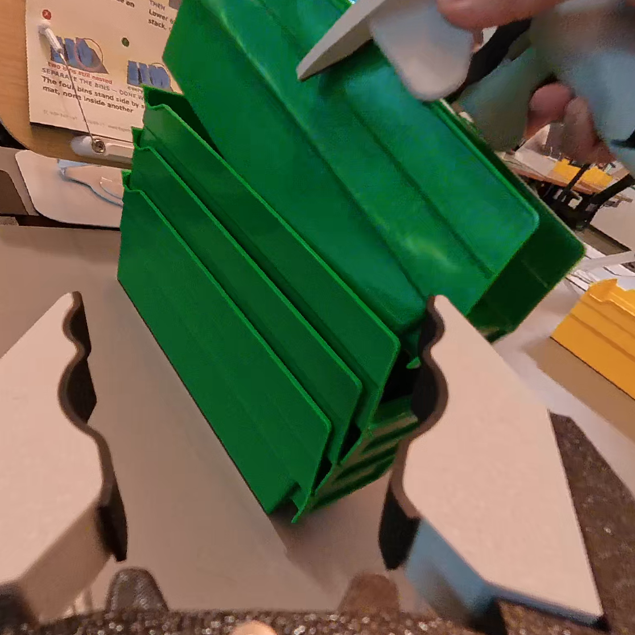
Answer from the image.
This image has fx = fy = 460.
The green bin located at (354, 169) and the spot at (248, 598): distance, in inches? Just about 9.3 inches.
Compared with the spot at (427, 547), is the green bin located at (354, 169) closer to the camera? No
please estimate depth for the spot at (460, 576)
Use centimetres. About 6.5 centimetres from the camera.
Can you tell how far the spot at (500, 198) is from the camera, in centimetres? The depth is 18.9 centimetres.
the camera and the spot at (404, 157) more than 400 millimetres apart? No
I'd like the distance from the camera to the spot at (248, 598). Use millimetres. Approximately 246 millimetres.
